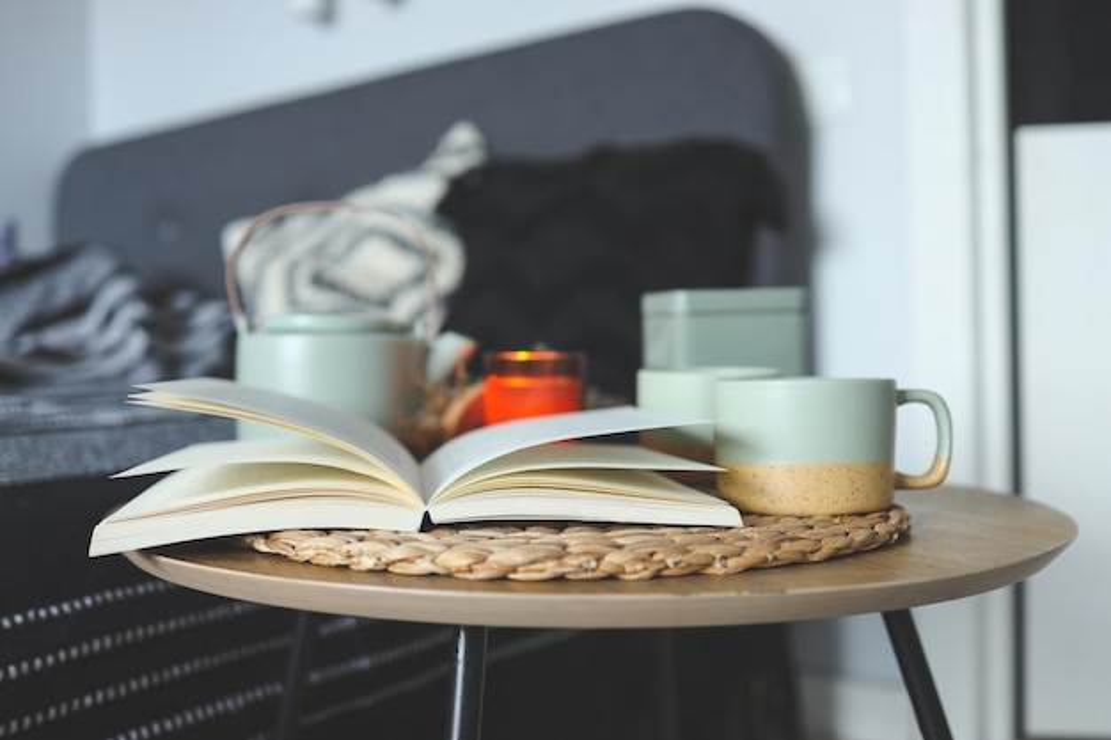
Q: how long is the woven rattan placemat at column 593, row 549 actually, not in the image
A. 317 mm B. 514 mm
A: A.
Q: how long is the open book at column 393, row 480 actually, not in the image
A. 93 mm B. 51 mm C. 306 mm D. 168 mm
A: C.
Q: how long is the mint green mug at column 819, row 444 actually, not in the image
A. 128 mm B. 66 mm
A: A.
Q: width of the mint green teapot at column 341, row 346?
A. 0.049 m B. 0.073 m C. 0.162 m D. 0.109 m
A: C.
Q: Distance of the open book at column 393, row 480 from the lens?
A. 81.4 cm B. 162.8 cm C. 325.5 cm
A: A.
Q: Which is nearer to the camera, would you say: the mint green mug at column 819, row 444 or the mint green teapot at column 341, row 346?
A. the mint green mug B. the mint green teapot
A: A.
